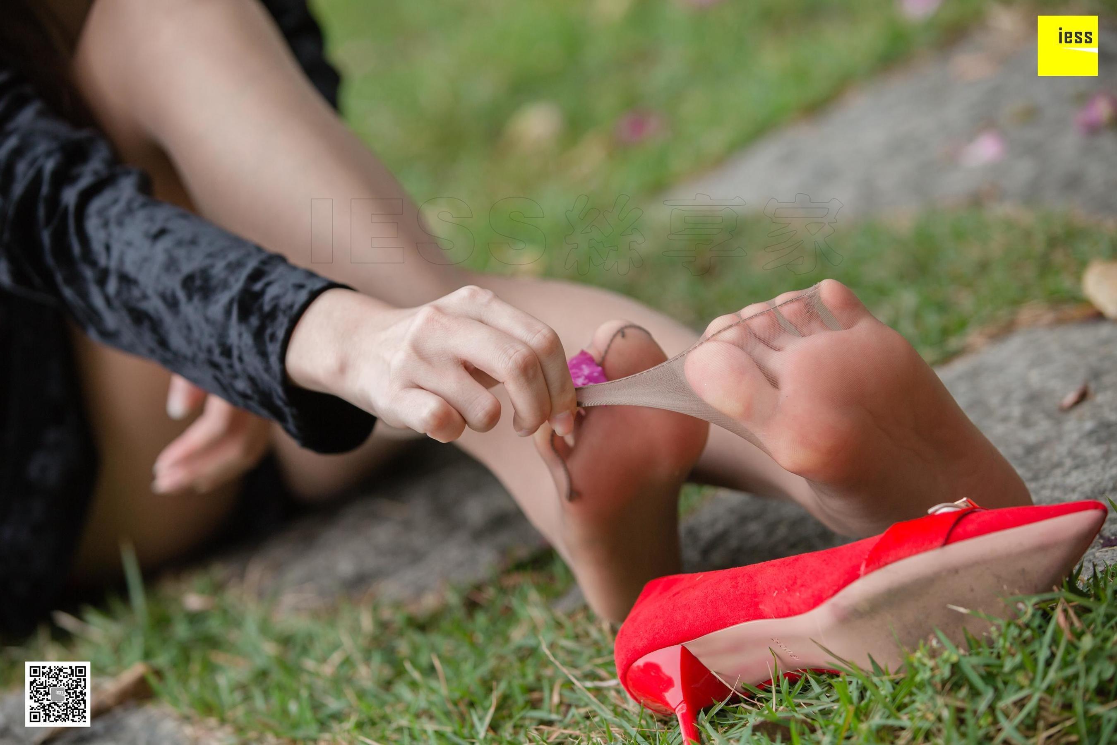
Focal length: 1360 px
measured distance the spot at x=283, y=326 to the red suede shoe upper seen at x=799, y=579:
11.1 inches.
far object the red suede shoe upper vs the spot at x=303, y=222:
The spot at x=303, y=222.
depth of the spot at x=1042, y=618:
23.4 inches.
the spot at x=283, y=326 distance from lens:
26.9 inches.
